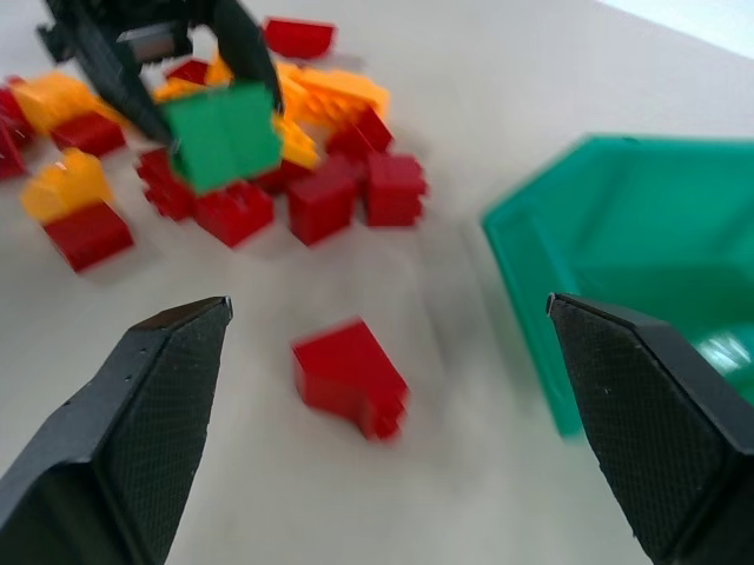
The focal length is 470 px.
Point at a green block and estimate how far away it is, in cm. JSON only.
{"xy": [229, 141], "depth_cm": 19.4}
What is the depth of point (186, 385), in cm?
7.8
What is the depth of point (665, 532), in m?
0.065
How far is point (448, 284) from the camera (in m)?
0.241
